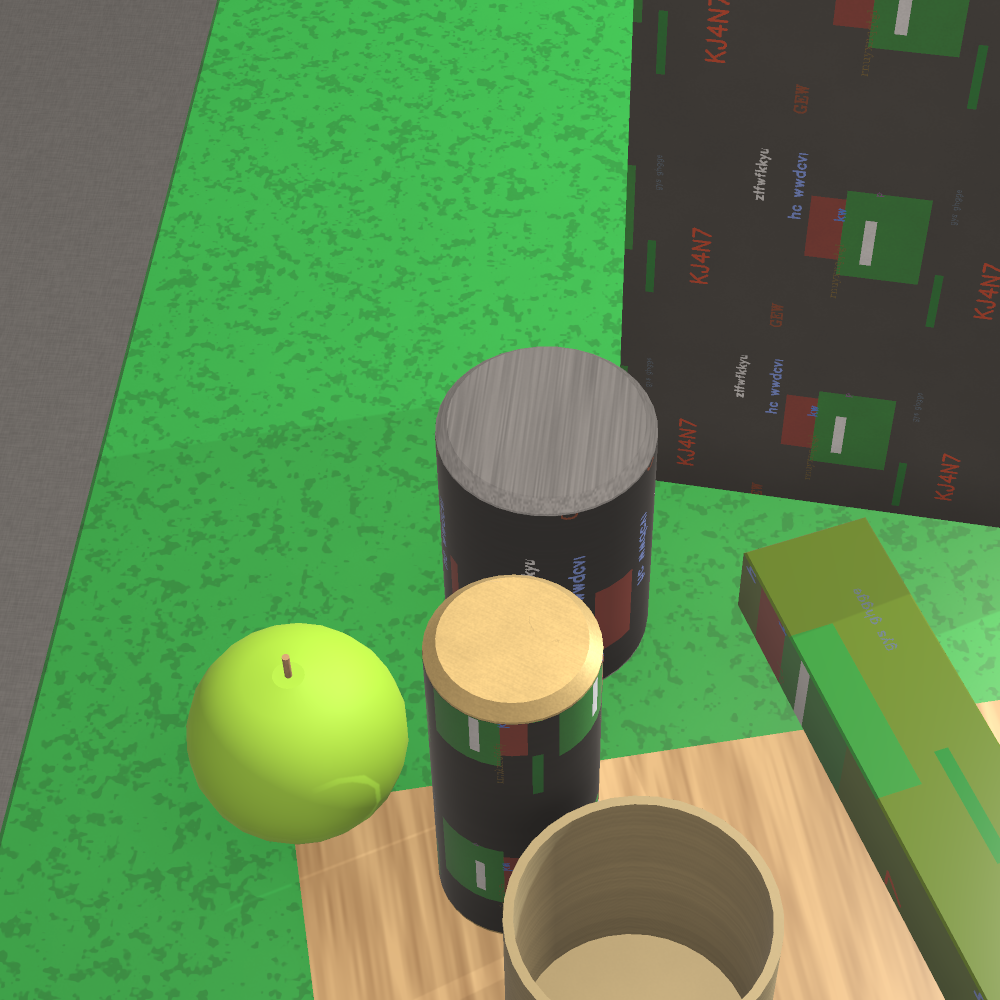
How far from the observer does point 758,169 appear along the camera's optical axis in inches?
28.35

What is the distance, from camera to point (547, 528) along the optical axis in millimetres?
712

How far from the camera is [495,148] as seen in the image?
975 mm

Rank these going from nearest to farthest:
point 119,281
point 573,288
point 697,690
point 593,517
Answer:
point 593,517, point 697,690, point 573,288, point 119,281

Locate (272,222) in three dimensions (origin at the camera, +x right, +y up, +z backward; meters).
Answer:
(-0.098, 0.120, -0.948)

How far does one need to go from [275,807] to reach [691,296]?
229 millimetres

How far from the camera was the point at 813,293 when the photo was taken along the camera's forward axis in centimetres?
75.8

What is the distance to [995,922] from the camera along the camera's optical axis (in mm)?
691

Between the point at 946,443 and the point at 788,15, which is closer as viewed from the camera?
the point at 788,15

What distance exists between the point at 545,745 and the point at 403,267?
34.1cm

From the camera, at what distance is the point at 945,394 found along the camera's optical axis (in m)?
0.784

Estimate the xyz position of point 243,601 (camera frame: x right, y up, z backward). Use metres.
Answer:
(-0.095, -0.038, -0.819)

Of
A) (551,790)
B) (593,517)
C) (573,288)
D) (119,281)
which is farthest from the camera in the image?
(119,281)

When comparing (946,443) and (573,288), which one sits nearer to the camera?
(946,443)

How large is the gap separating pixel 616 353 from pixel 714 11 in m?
0.239

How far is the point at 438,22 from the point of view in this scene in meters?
1.032

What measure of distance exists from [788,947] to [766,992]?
99mm

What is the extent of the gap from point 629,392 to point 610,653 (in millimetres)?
101

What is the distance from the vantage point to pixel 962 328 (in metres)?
0.758

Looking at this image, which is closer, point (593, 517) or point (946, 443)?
point (593, 517)

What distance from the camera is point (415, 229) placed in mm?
944

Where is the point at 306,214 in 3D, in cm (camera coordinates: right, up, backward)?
(-8.4, 12.3, -95.1)

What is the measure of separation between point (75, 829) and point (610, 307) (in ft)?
1.027
